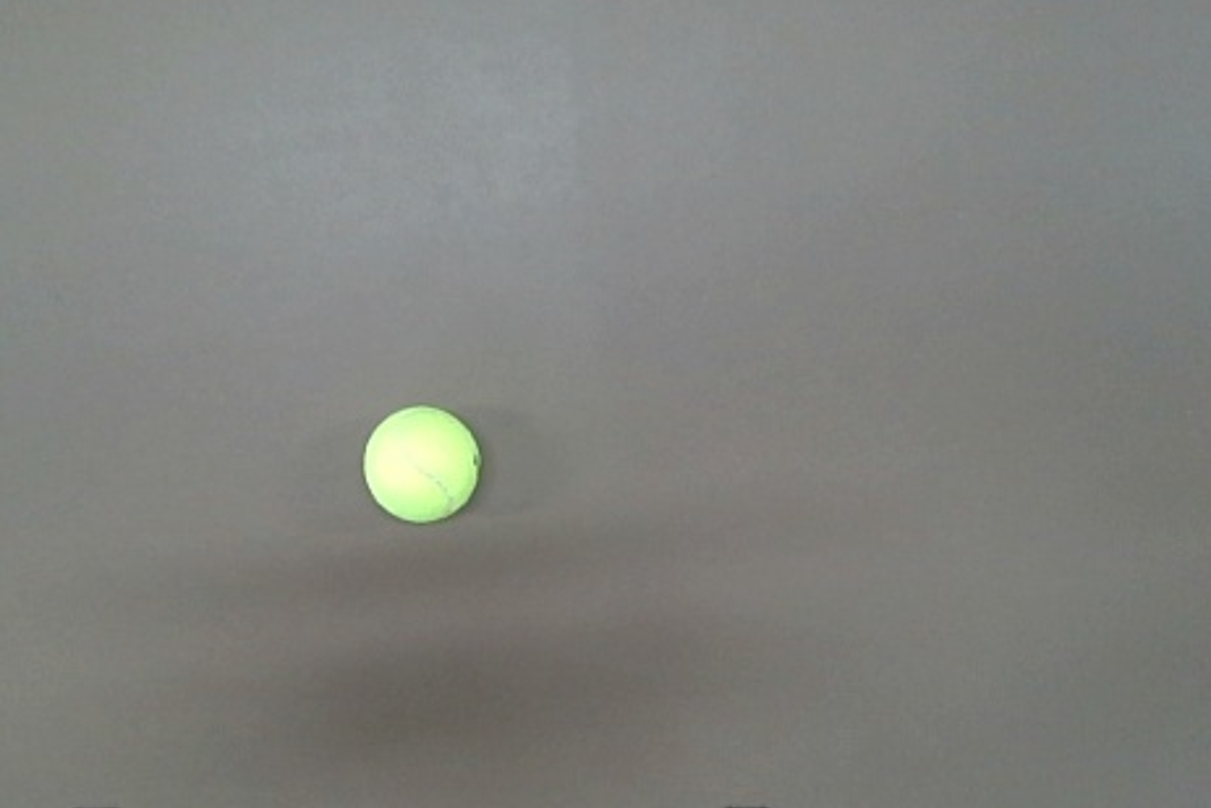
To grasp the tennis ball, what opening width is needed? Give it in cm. 6.3 centimeters
